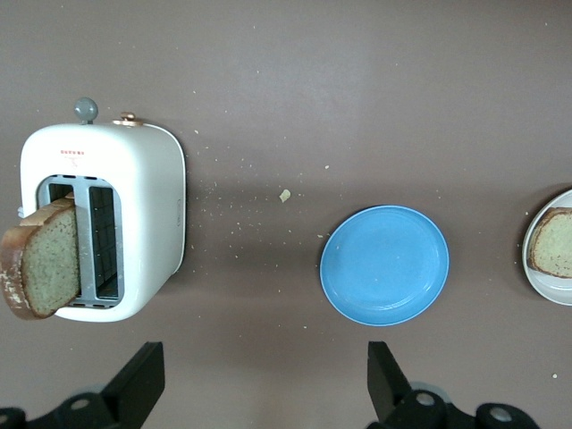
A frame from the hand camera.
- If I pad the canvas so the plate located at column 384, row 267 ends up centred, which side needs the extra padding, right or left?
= right
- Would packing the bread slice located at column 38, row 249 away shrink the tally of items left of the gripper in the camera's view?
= yes
